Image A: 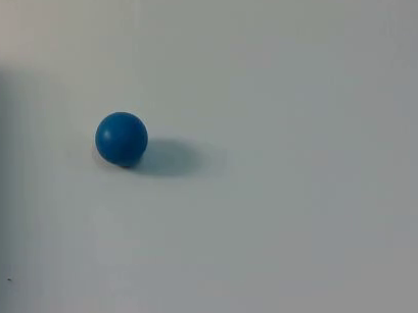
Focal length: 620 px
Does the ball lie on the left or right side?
Left.
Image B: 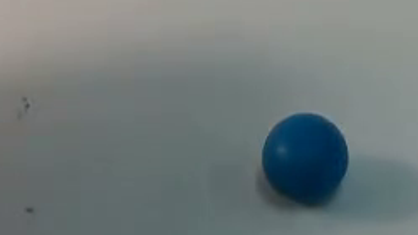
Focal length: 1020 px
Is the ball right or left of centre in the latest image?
Right.
